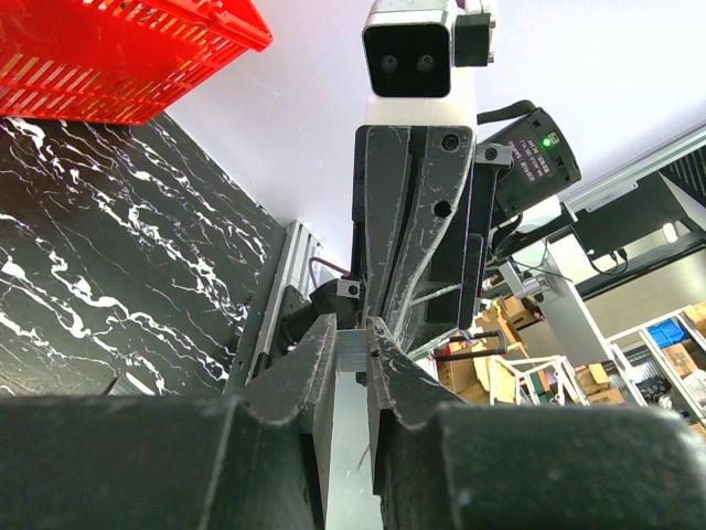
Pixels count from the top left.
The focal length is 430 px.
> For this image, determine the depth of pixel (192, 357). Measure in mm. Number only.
516
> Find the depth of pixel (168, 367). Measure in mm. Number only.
481
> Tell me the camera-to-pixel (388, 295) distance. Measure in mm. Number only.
179
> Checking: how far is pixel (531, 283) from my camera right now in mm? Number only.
1070
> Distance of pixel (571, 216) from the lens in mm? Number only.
553
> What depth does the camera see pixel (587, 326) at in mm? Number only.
1009
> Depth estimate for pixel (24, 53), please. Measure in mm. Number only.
390
